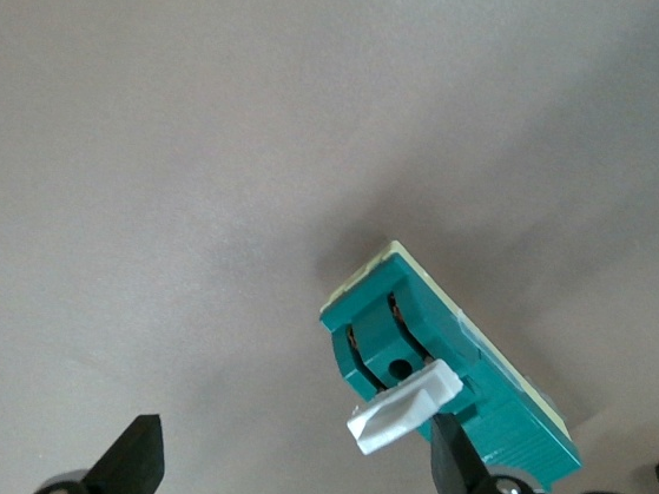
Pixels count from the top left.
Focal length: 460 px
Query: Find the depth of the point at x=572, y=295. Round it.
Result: 8 in
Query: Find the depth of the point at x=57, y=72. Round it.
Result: 8 in
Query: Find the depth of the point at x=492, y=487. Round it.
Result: 4 in
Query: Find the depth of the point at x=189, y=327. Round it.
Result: 9 in
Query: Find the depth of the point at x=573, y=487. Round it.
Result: 9 in
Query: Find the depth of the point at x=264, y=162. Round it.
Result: 8 in
